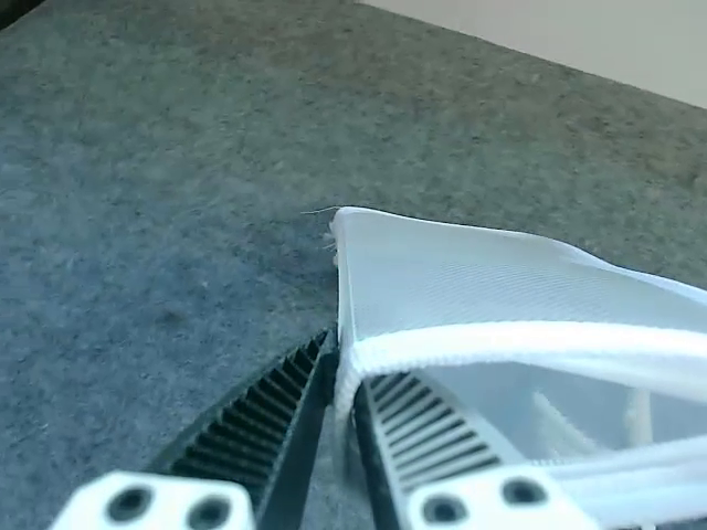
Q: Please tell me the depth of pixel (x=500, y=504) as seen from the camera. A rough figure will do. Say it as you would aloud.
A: Seven centimetres
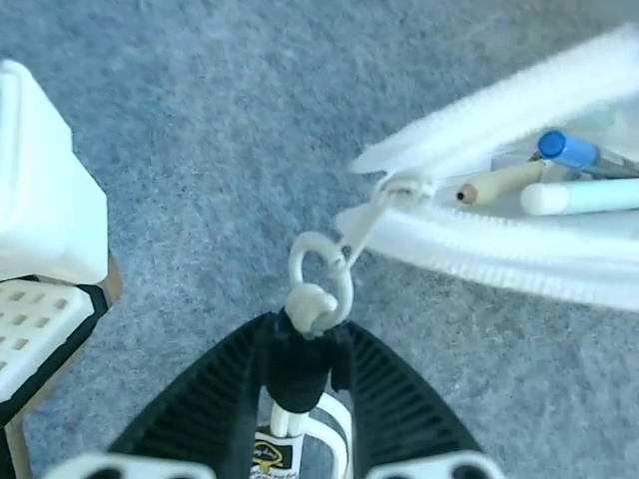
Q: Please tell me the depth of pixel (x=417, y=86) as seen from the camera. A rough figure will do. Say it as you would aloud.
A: Twenty-seven centimetres
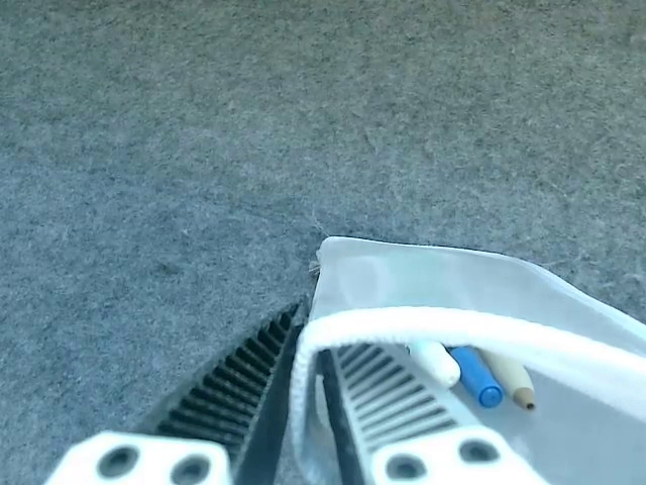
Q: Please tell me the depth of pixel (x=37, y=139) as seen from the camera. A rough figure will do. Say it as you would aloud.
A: Thirty-three centimetres
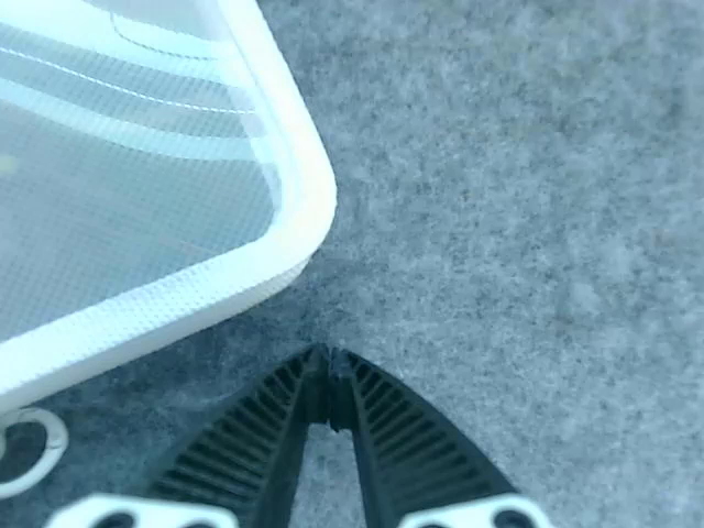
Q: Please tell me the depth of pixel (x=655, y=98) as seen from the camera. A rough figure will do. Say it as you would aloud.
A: Fifteen centimetres
